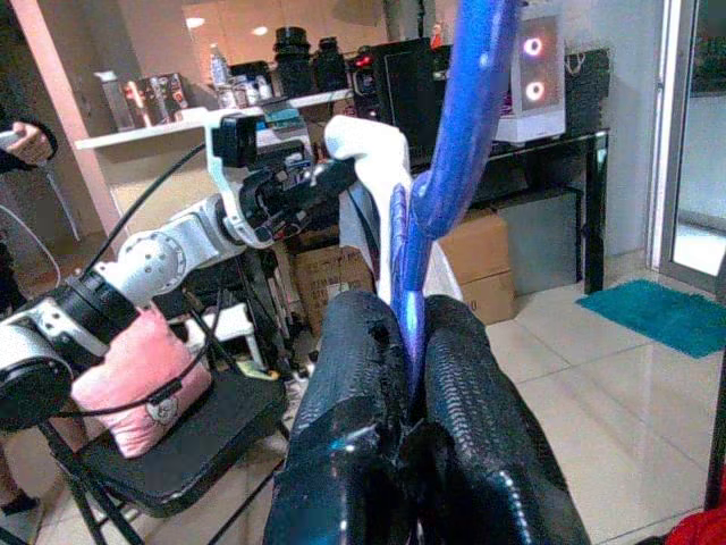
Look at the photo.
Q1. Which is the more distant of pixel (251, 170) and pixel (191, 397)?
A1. pixel (191, 397)

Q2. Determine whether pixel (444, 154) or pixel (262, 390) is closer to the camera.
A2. pixel (444, 154)

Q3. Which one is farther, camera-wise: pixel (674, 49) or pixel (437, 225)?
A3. pixel (674, 49)

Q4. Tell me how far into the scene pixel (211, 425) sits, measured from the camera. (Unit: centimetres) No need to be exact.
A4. ~98 cm

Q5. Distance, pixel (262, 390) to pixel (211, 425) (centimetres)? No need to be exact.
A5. ~13 cm

